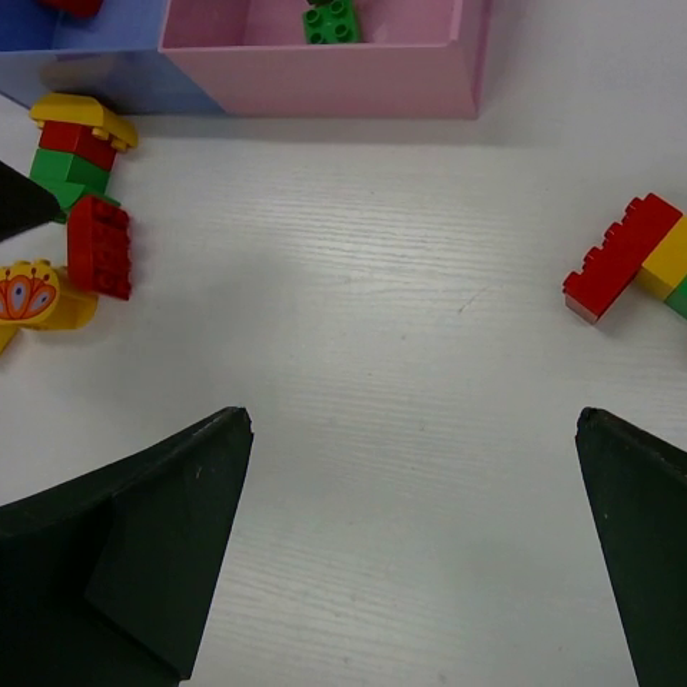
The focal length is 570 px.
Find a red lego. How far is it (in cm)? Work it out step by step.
Pixel: (98, 225)
Opposite edges: (99, 199), (99, 292)
Apparent span = 292 - 199 = 93 px
Actual span ≈ 6.0 cm
Depth = focal length · actual span / apparent span = 570 · 6.0 / 93 = 36.8 cm
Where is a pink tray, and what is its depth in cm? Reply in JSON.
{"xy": [245, 50], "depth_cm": 28.9}
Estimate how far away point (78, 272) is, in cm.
34.5
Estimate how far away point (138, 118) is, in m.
0.389
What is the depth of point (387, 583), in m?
0.304
